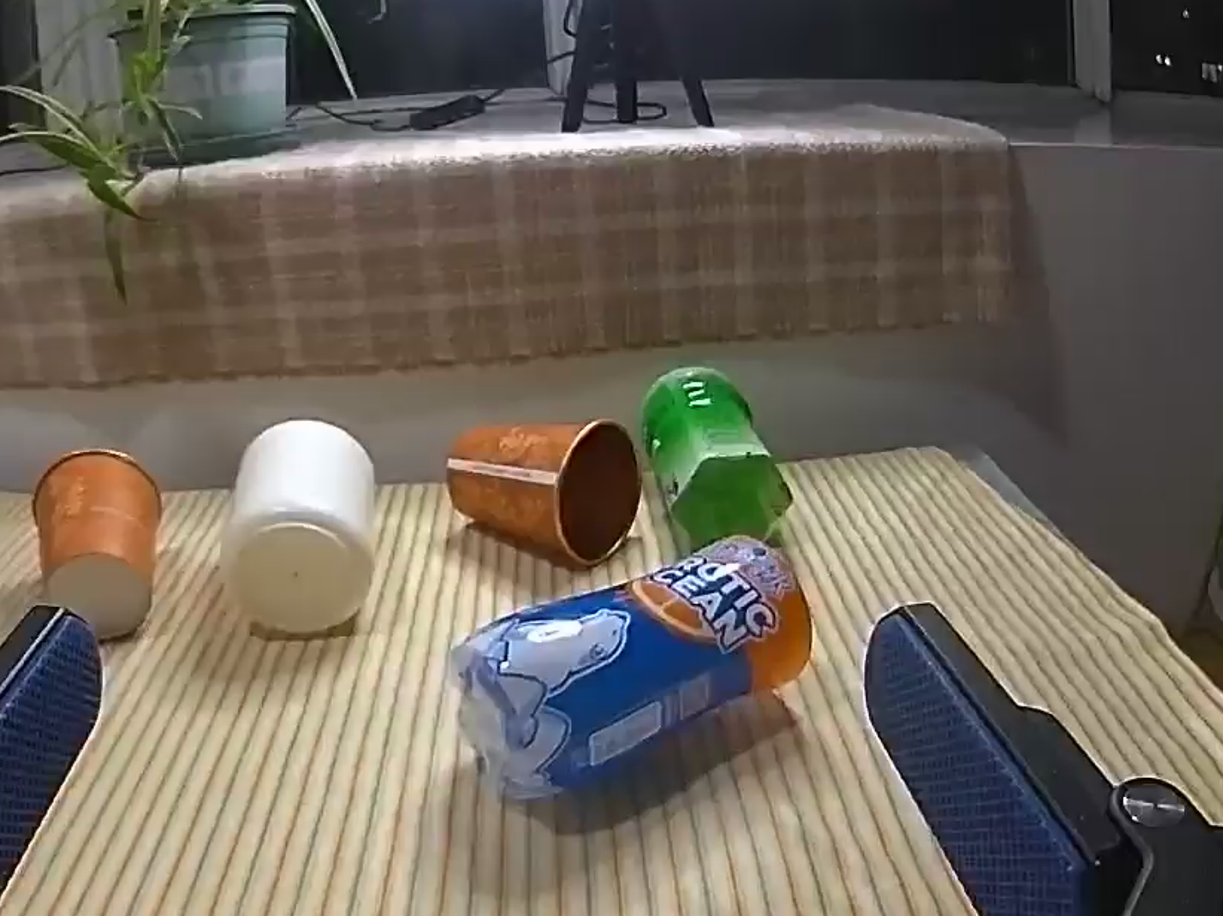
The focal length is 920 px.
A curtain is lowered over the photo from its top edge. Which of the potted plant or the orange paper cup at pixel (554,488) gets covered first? The potted plant
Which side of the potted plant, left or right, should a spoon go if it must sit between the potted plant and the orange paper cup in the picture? Right
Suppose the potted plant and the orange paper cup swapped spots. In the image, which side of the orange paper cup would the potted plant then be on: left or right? Right
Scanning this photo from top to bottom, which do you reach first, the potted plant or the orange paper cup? The potted plant
